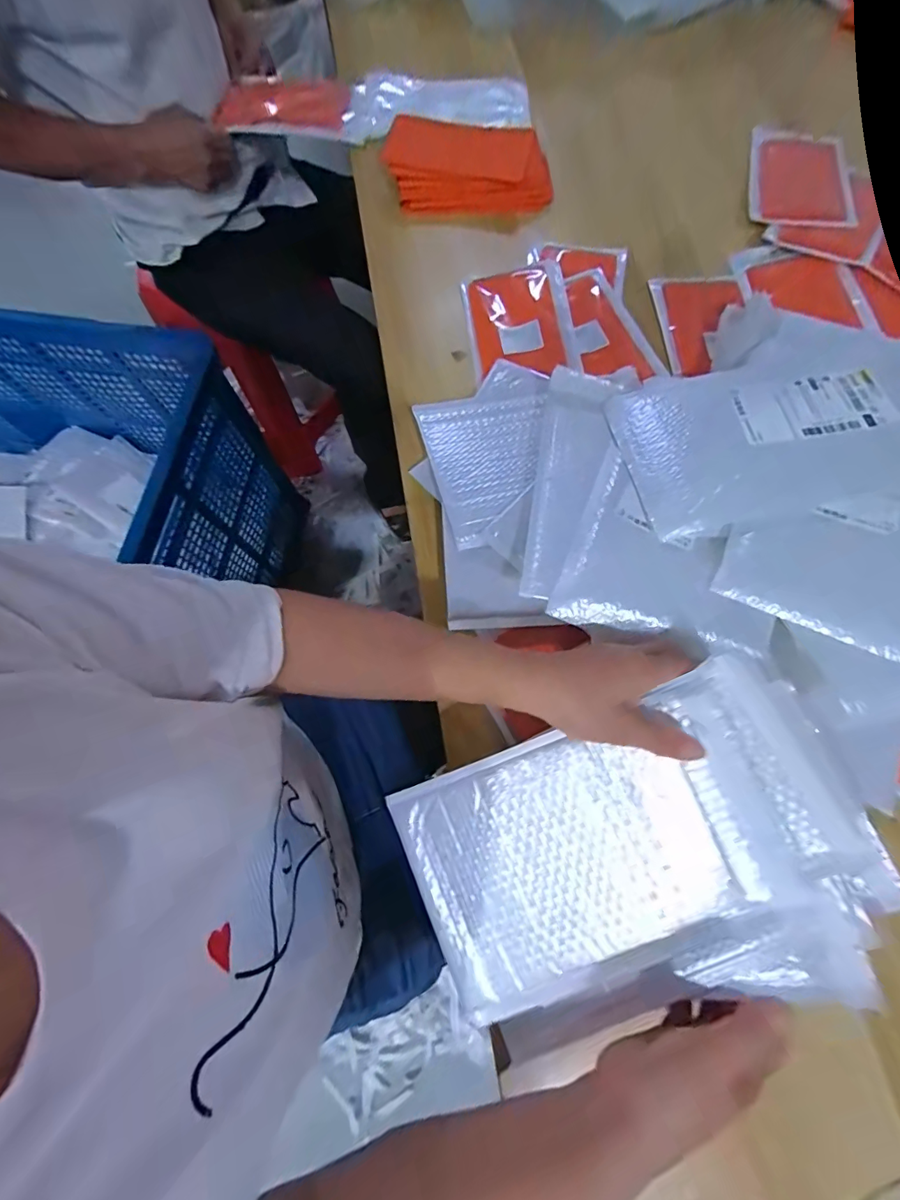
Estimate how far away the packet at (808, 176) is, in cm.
59.3
